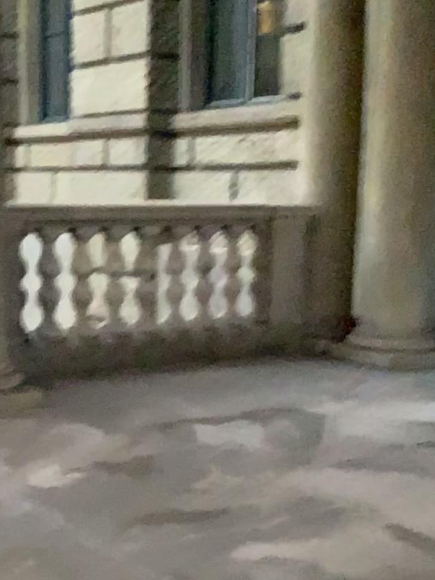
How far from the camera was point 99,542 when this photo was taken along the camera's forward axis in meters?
3.37

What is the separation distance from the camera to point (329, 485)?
4.06 m

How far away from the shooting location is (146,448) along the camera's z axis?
4507 mm

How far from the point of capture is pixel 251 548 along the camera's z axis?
3.37 metres

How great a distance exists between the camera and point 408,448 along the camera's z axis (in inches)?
182
